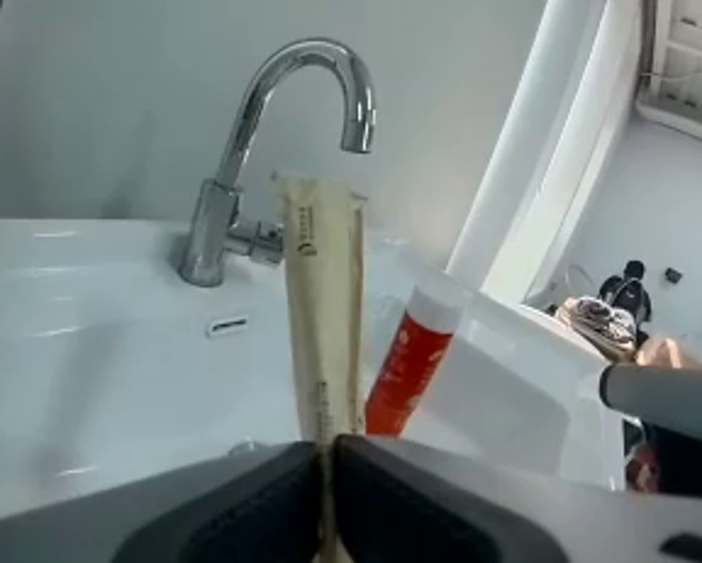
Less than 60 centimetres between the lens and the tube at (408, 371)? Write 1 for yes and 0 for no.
1
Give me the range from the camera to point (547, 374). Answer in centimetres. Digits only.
50.4
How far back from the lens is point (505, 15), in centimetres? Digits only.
94.8
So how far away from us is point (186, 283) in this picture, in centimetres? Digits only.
35.0
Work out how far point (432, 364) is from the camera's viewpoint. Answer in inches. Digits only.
15.4
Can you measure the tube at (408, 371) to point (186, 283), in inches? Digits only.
9.8
